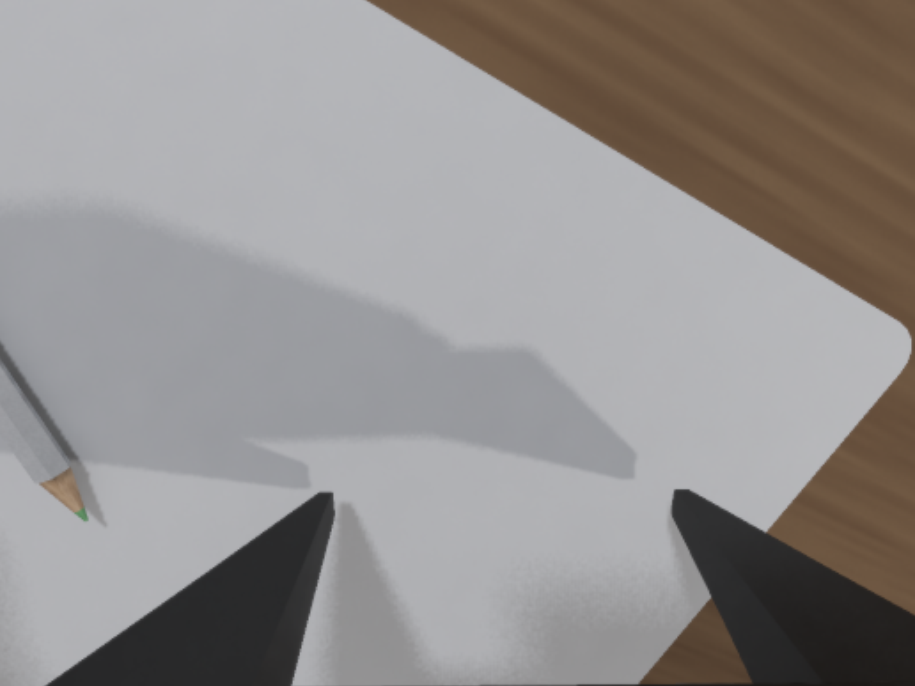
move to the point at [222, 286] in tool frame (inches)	2.3 to the left; 1.9 up; 0.3 forward
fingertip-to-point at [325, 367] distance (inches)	2.0
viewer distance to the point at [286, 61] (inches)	4.3
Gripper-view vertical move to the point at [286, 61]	up
